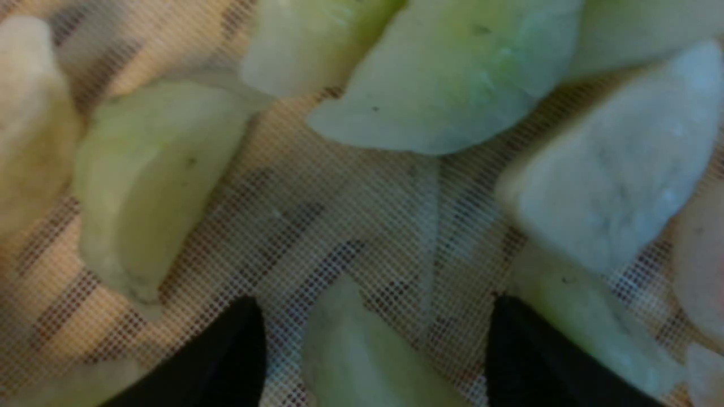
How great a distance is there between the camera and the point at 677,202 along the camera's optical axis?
0.103 meters

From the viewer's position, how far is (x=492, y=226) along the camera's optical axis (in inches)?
4.64

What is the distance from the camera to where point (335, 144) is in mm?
118

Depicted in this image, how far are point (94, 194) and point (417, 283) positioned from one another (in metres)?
0.069

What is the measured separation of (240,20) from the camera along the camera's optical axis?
0.119 meters

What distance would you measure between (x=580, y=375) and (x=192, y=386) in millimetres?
61

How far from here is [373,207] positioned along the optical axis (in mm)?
117

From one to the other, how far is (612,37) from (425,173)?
0.156ft

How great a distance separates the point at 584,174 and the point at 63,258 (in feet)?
0.365

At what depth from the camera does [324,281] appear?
0.381ft

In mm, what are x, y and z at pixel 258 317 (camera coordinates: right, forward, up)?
(-23, 112, -24)

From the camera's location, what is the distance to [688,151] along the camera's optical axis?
10.2cm

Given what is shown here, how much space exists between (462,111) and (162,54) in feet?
0.230

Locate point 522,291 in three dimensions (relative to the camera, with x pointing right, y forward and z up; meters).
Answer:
(0.035, 0.112, -0.018)

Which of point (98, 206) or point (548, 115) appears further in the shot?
point (548, 115)

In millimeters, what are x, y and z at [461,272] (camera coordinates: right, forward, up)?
(22, 117, -14)

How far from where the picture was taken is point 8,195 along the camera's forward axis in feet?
0.340

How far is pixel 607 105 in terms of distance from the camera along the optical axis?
100mm

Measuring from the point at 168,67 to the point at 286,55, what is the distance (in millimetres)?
30
